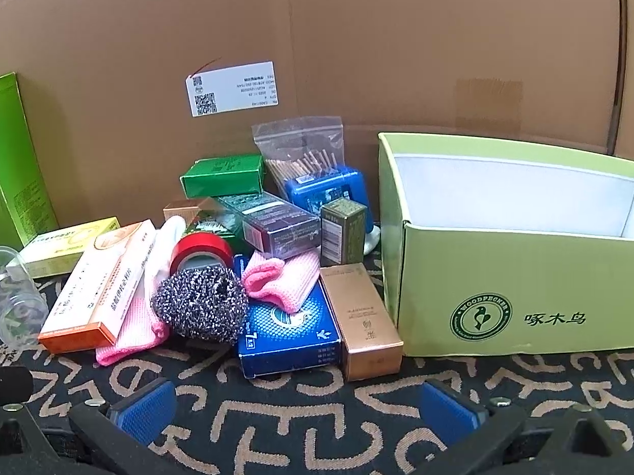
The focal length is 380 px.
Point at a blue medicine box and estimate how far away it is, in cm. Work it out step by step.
Location: (277, 340)
Endpoints: (238, 344), (334, 321)
Size in pixels = sqrt((334 - 238)**2 + (344 - 321)**2) = 99 px
Real size ~ 5.6 cm
Distance = focal length * real size / size in pixels = 380 * 5.6 / 99 = 21.5 cm
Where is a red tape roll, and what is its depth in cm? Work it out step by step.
Location: (198, 249)
Endpoints: (172, 255), (230, 248)
Size in pixels = sqrt((230 - 172)**2 + (255 - 248)**2) = 58 px
Real size ~ 4.1 cm
Distance = focal length * real size / size in pixels = 380 * 4.1 / 58 = 26.9 cm
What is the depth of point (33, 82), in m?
0.28
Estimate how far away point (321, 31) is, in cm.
26.0
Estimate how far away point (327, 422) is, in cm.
18.5
